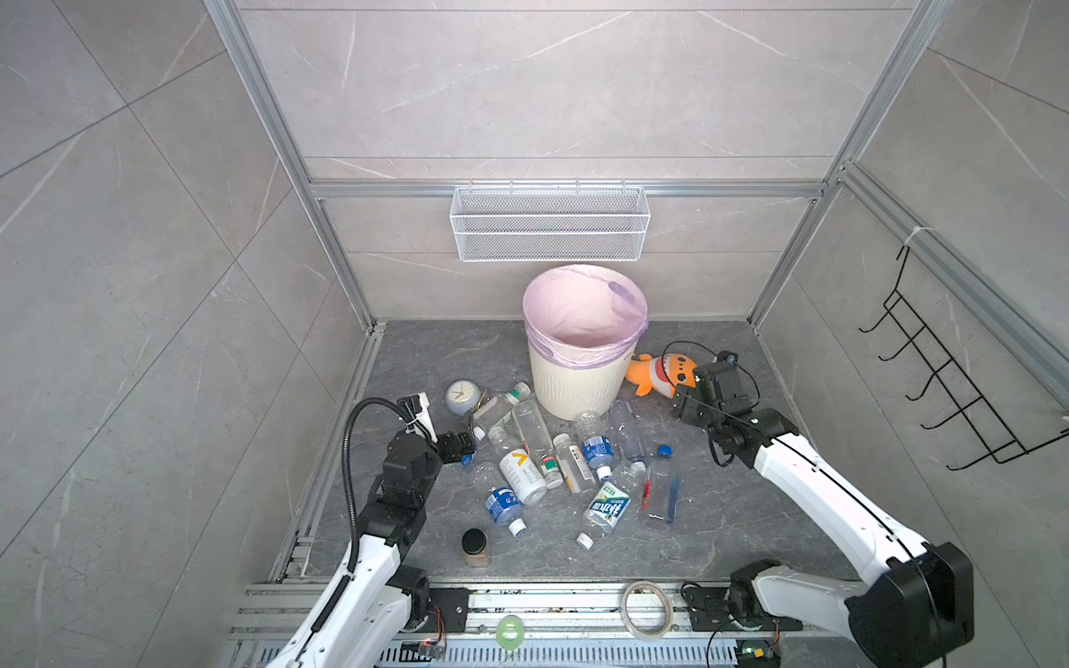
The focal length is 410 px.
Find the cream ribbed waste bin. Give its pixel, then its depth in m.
(561, 389), 0.900 m
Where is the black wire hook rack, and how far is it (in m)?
(1061, 436), 0.523 m
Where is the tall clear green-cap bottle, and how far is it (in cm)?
(528, 416), 101.4 cm
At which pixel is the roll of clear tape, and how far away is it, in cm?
(641, 636), 72.0 cm
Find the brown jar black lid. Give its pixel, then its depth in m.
(473, 541), 0.738 m
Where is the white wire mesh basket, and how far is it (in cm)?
(483, 230), 95.2 cm
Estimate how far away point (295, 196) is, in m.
0.909
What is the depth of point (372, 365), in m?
1.132
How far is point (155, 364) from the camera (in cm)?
58.8
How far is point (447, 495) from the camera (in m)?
0.891
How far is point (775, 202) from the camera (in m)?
0.977
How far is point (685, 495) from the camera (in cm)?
89.6
